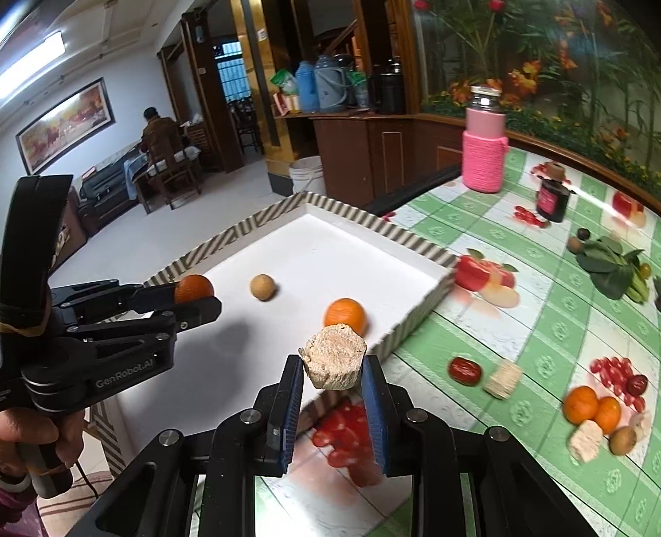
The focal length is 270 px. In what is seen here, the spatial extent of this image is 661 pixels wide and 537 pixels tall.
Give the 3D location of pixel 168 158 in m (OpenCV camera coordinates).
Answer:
(-1.749, -1.248, 2.451)

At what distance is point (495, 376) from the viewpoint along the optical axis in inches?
6.09

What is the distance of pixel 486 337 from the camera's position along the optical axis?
207 mm

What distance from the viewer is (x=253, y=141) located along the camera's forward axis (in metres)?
3.834

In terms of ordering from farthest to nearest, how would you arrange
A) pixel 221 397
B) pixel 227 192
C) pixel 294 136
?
pixel 227 192 → pixel 294 136 → pixel 221 397

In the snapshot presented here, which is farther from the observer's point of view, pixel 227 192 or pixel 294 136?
pixel 227 192

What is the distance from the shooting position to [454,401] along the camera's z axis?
0.559ft

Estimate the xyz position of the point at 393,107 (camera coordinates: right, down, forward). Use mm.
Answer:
(321, -840, 1220)

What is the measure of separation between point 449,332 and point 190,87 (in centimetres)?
497.2

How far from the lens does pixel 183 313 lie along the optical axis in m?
0.152

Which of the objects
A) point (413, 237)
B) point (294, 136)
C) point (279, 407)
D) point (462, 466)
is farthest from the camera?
point (294, 136)

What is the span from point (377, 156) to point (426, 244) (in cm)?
130.2

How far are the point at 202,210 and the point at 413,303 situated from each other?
8.848ft

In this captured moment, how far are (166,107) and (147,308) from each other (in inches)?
197.51

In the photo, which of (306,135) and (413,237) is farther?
(306,135)

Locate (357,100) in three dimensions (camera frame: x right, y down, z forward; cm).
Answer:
(16.0, -98.7, 137.7)

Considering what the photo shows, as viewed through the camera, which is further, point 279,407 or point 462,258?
point 462,258

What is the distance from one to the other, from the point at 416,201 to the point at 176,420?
16.05 inches

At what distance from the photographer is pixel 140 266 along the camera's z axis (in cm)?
189.2

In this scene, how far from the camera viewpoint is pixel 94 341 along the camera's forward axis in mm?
89

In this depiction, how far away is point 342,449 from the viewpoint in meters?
0.155

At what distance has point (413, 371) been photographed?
0.640 ft

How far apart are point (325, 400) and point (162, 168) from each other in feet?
10.544
